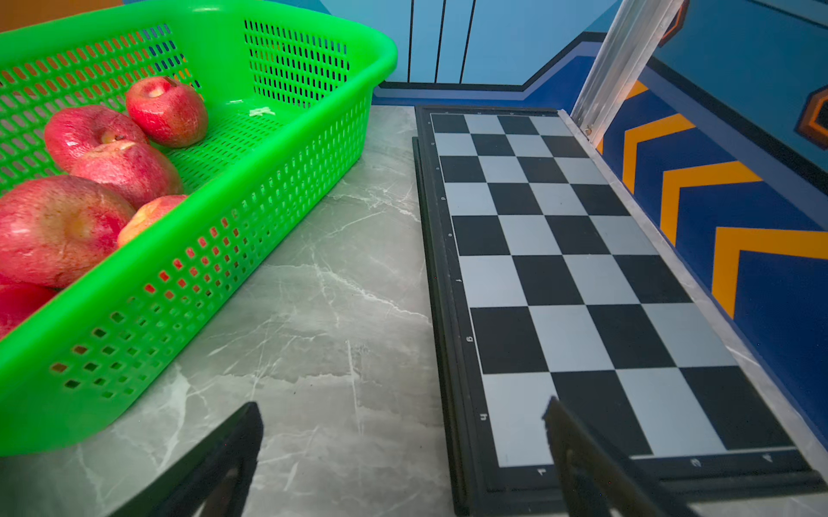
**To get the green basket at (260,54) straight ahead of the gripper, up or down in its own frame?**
up

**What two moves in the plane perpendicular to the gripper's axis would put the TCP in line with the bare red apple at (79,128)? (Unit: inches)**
left by 9.8 inches, up by 2.7 inches

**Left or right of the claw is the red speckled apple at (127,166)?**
left

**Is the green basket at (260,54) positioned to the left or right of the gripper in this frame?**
left

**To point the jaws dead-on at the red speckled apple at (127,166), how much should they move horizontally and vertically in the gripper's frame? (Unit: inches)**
left by 7.5 inches, up by 1.9 inches

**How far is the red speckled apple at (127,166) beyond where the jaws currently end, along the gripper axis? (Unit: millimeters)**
138 millimeters

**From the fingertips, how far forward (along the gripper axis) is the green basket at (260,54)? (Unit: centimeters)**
32.1 centimeters

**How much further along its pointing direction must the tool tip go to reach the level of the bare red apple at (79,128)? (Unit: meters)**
0.171 meters

